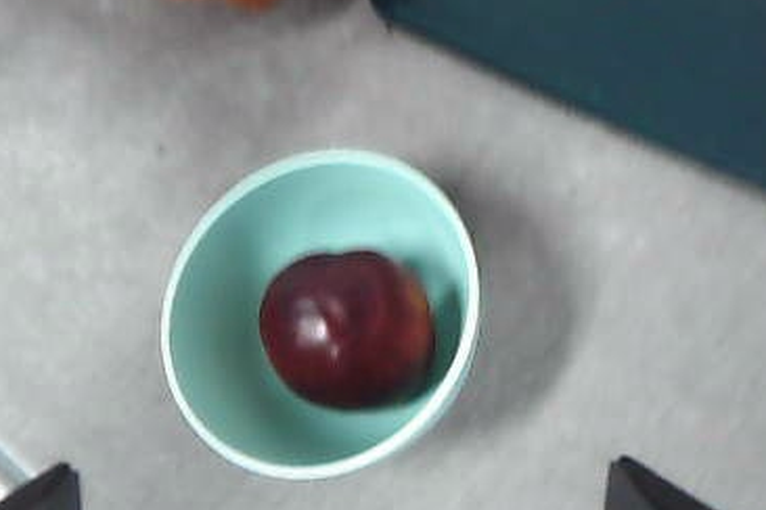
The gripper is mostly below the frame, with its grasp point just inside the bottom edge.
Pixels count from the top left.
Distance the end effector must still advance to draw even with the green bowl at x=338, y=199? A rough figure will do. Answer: 10 inches ahead.
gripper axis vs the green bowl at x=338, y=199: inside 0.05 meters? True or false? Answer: True
